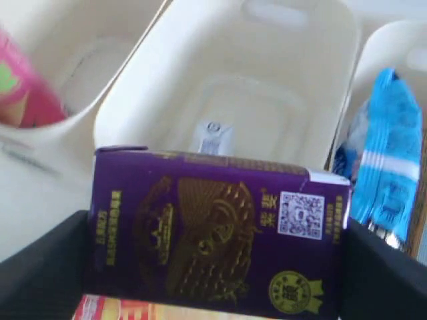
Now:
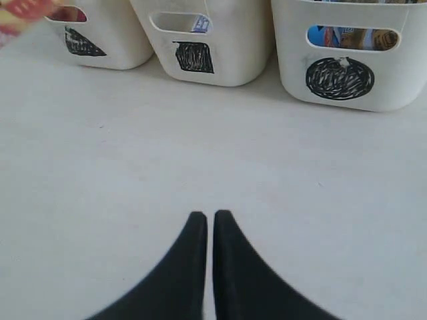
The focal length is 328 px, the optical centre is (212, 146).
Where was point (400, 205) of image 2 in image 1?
out of view
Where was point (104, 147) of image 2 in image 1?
out of view
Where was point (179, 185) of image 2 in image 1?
out of view
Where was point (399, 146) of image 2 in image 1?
out of view
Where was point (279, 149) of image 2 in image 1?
out of view
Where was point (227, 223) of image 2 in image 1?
on the gripper
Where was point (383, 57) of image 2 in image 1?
out of view
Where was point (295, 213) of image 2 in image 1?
out of view
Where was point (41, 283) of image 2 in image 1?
out of view
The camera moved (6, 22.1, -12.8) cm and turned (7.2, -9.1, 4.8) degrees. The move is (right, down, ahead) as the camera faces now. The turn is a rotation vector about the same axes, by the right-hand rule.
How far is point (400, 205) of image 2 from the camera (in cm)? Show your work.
In image 1: out of view, so can't triangulate
Depth by eye ≈ 31.7 cm
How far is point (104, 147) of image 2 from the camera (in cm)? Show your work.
In image 1: out of view, so can't triangulate
Depth by eye ≈ 44.1 cm
